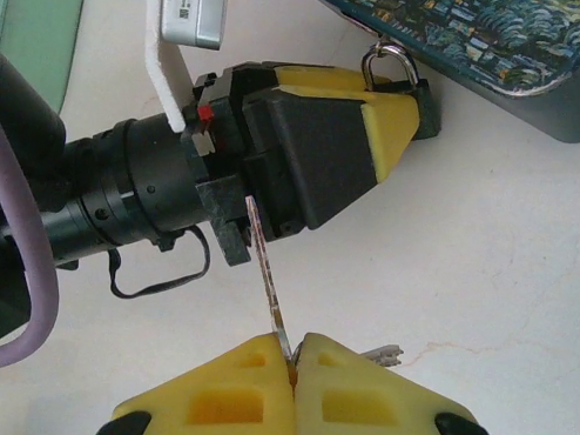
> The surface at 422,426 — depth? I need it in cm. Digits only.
6.2
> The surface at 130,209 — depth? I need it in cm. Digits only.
19.7
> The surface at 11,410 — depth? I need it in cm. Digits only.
54.5
